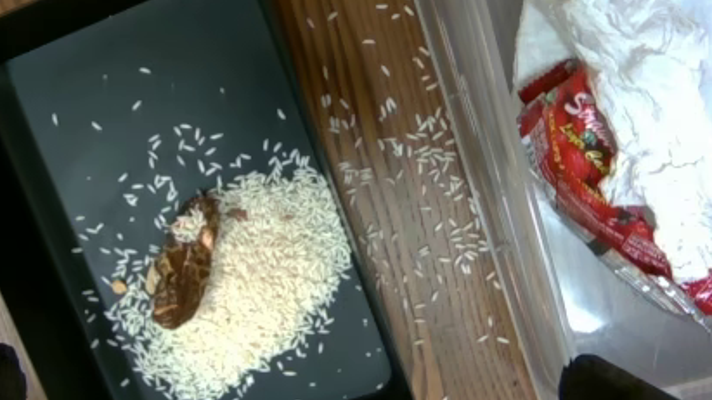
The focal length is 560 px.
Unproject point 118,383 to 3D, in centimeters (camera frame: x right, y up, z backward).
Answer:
(-14.2, -11.0, -32.6)

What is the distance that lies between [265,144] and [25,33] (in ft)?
0.453

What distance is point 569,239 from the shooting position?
0.302 metres

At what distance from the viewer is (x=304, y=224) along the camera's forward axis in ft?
1.001

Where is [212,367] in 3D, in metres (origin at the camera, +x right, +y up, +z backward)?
(-0.084, -0.097, -0.322)

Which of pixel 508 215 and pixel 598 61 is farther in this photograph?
pixel 508 215

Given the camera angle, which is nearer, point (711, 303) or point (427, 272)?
point (711, 303)

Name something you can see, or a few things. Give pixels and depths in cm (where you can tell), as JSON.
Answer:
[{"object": "clear tub", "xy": [484, 194]}, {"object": "brown scrap", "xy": [186, 267], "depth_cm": 28.8}]

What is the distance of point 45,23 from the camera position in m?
0.268

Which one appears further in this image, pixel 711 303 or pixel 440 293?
pixel 440 293

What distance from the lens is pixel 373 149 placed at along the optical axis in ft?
0.989

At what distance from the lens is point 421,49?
0.292 meters

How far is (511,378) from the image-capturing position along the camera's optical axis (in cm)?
32.7

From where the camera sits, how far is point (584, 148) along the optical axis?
279 millimetres

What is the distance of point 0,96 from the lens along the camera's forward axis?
291 millimetres

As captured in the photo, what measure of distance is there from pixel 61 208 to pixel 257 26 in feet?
0.498

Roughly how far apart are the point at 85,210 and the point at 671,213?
294 mm

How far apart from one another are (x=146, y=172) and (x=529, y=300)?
0.220 meters
